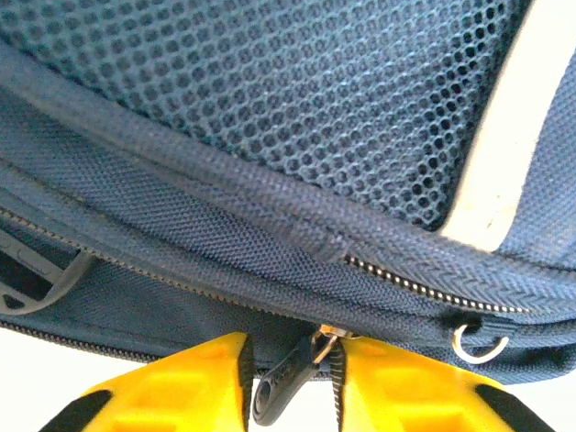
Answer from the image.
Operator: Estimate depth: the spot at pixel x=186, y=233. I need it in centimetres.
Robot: 6.5
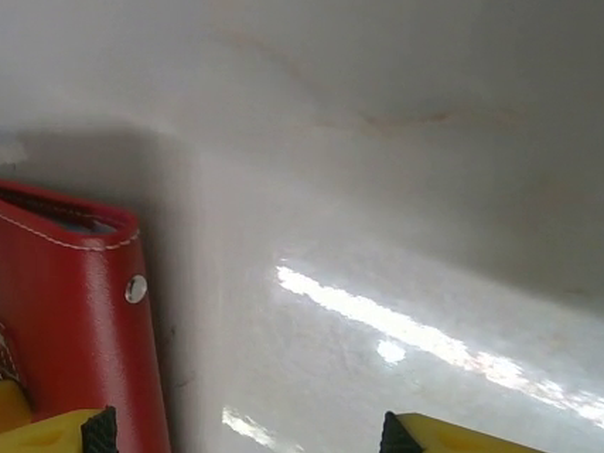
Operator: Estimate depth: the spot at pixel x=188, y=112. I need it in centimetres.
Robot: 12.7
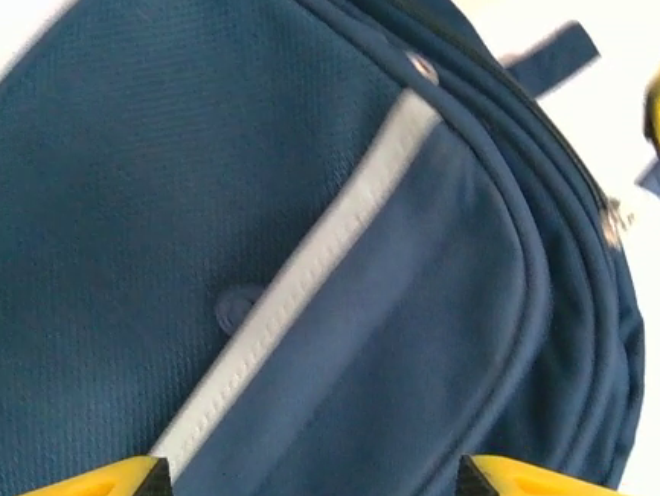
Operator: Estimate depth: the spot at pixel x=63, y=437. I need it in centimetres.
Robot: 14.5
